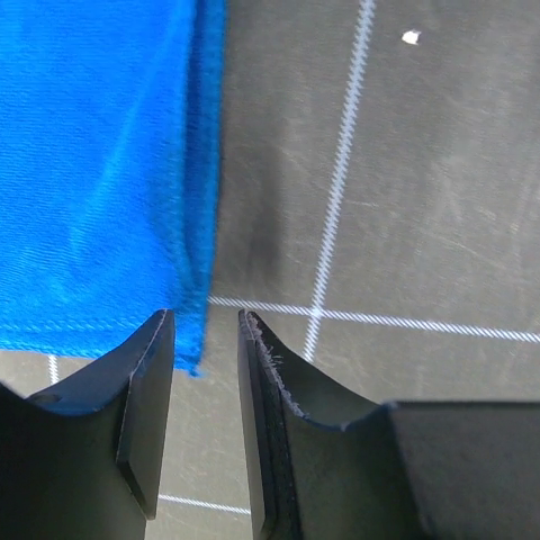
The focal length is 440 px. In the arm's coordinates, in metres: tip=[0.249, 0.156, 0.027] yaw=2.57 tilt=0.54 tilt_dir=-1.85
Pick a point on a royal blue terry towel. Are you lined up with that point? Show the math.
Royal blue terry towel: at (34, 137)
Where the gripper would land: (210, 305)
Offset right in the picture ~ -0.059 m
Offset up in the picture ~ 0.059 m
Picture right, in the arm's axes = (cos(yaw), sin(yaw)) = (cos(2.57), sin(2.57)) = (-0.841, 0.541)
Picture up, in the arm's axes = (-sin(yaw), cos(yaw)) = (-0.541, -0.841)
Move = offset right * picture right + offset up * picture up = -0.059 * (-0.841, 0.541) + 0.059 * (-0.541, -0.841) = (0.018, -0.082) m
New position = tip + move = (0.249, 0.156) + (0.018, -0.082) = (0.267, 0.074) m
Length of the move = sqrt(0.018**2 + (-0.082)**2) = 0.084 m
Lined up (within 0.02 m)? 0.084 >= 0.02, so no
